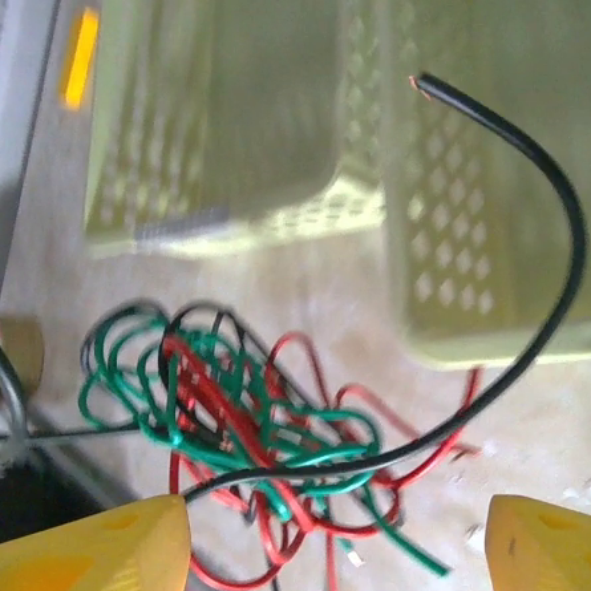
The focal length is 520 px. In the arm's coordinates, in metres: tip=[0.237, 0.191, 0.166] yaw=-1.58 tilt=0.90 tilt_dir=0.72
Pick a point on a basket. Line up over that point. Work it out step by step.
Basket: at (555, 214)
Spot straight below the gripper: (579, 459)
Error right in the image ≈ 0.000 m
Error up in the image ≈ 0.102 m
Image right, in the arm's axes = (cos(yaw), sin(yaw)) = (cos(-1.58), sin(-1.58)) = (-0.009, -1.000)
Image up, in the arm's axes = (-sin(yaw), cos(yaw)) = (1.000, -0.009)
Move = error right · image right + error up · image up = 0.000 · (-0.009, -1.000) + 0.102 · (1.000, -0.009) = (0.102, -0.001) m
Target = tip + move = (0.237, 0.191) + (0.102, -0.001) = (0.339, 0.190) m
Distance to move = √(0.102² + (-0.001)²) = 0.102 m
Already lined up (within 0.02 m)? 0.102 ≥ 0.02, so no
